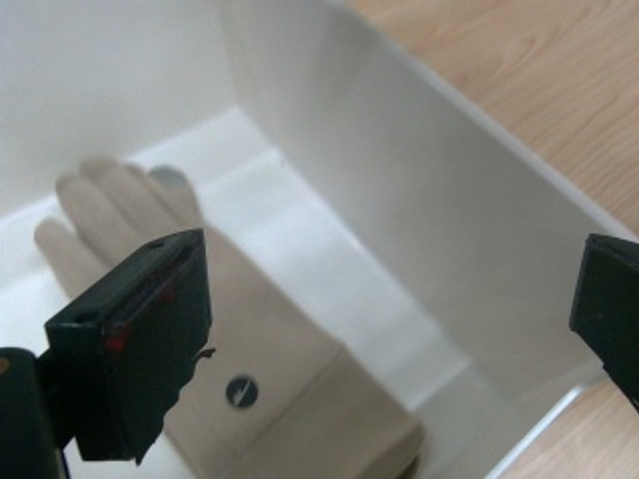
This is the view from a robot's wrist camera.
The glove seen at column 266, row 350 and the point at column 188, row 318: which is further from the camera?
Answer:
the glove seen at column 266, row 350
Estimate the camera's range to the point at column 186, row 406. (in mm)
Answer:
207 millimetres
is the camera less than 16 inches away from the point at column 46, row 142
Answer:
yes
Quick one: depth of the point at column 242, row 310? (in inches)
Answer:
9.0 inches
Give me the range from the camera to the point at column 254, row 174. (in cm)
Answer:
30.5 centimetres
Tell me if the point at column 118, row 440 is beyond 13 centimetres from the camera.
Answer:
no
